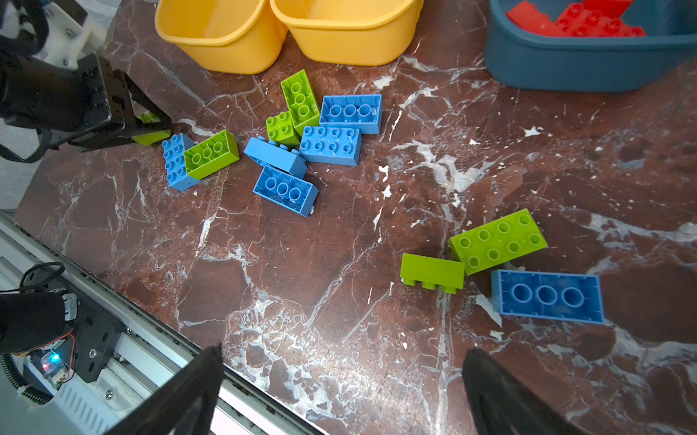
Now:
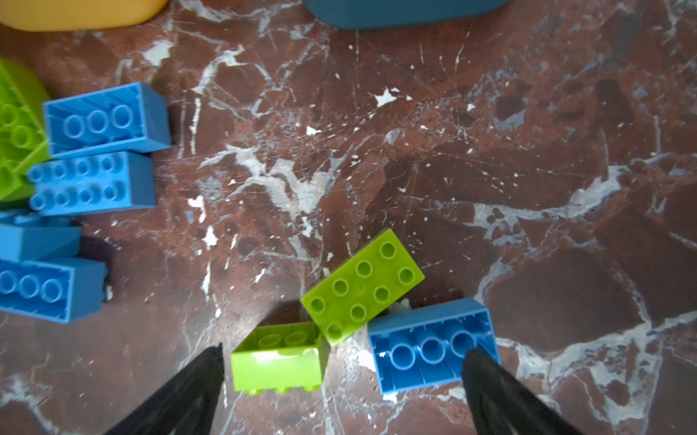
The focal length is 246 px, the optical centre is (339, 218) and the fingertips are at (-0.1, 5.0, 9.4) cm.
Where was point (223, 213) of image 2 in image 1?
[399, 179]
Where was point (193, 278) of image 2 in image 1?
[368, 214]
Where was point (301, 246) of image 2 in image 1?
[449, 211]
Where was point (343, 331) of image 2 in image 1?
[480, 264]
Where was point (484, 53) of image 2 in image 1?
[615, 117]
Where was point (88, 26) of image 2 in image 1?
[347, 63]
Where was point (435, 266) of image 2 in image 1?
[551, 249]
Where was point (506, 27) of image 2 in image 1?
[636, 103]
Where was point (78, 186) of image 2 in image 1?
[327, 142]
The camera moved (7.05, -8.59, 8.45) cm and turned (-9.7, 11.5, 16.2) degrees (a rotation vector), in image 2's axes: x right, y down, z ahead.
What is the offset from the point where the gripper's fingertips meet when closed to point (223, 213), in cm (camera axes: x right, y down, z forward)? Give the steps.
In image 1: (399, 179)
Lens distortion: small
Corrected for the turn = (399, 179) rotated by (9.7, -11.5, -16.2) degrees = (331, 128)
Parallax in x = 331 − 223 = 108 px
Pixels from centre = 331 − 339 = -8 px
Depth = (focal length × move right − pixels from centre × move ahead) ÷ parallax = (246 × 7.05 − (-8) × 8.45) ÷ 108 = (1734.3 − (-67.6)) ÷ 108 = 1801.9 ÷ 108 = 16.7 cm
Right of the camera = (x − centre x) × depth ÷ focal length = (223 − 339) × 16.7 ÷ 246 = -7.9 cm
Down from the camera = (y − centre y) × depth ÷ focal length = (213 − 218) × 16.7 ÷ 246 = -0.3 cm
Offset = (right, down, depth) − fingertips = (-7.9, -0.3, 16.7) − (-0.1, 5.0, 9.4) = (-7.8, -5.3, 7.3) cm
Between the fingers? no
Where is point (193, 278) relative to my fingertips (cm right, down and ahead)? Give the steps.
In image 1: (368, 214)
Lens distortion: small
Corrected for the turn = (368, 214) rotated by (9.7, -11.5, -16.2) degrees = (311, 171)
Parallax in x = 311 − 193 = 118 px
Pixels from centre = 311 − 339 = -28 px
Depth = (focal length × move right − pixels from centre × move ahead) ÷ parallax = (246 × 7.05 − (-28) × 8.45) ÷ 118 = (1734.3 − (-236.6)) ÷ 118 = 1970.9 ÷ 118 = 16.7 cm
Right of the camera ≈ -9.9 cm
Down from the camera ≈ 3.8 cm
Offset = (right, down, depth) − fingertips = (-9.9, 3.8, 16.7) − (-0.1, 5.0, 9.4) = (-9.8, -1.2, 7.3) cm
Between the fingers? no
